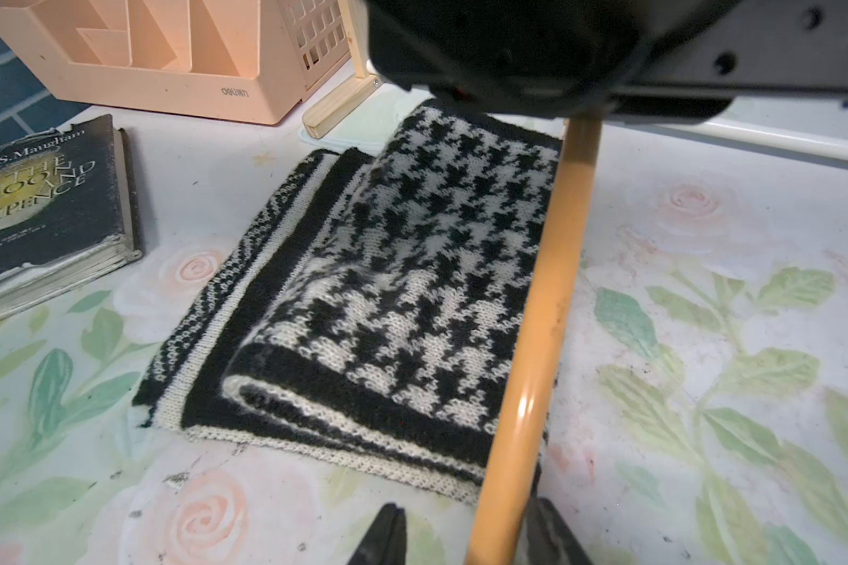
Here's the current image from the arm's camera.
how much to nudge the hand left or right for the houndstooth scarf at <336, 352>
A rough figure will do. Left by 0.06 m.
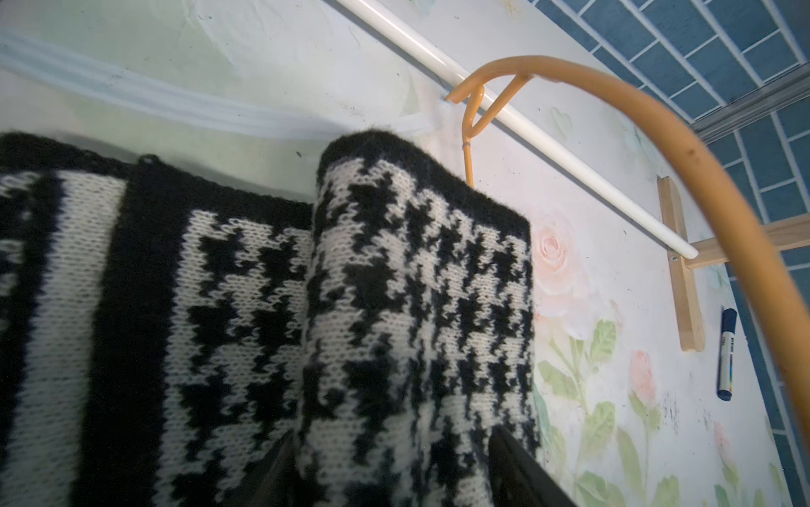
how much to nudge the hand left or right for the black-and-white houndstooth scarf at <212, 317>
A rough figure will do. Left by 0.07 m.
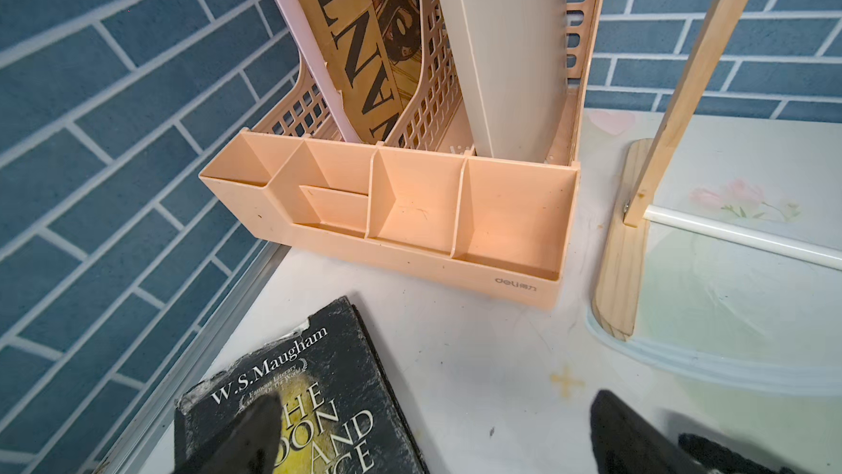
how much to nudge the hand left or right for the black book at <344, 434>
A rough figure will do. Left by 0.06 m.
